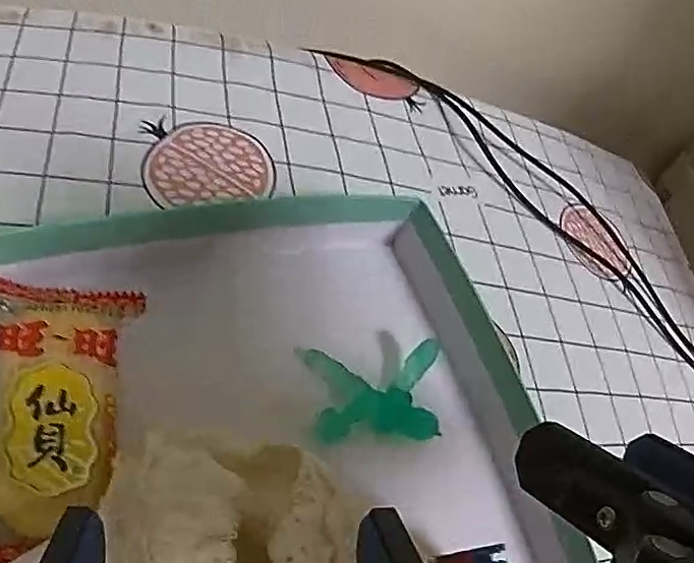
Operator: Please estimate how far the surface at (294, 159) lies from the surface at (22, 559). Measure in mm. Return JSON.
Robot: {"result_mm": 232}
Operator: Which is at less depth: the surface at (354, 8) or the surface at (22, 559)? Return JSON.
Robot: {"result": "surface at (22, 559)"}
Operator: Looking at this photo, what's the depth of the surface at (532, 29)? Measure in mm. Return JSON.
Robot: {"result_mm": 438}
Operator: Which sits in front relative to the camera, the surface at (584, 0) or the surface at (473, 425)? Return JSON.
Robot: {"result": "surface at (473, 425)"}
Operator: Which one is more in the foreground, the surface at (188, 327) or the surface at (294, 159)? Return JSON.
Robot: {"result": "surface at (188, 327)"}
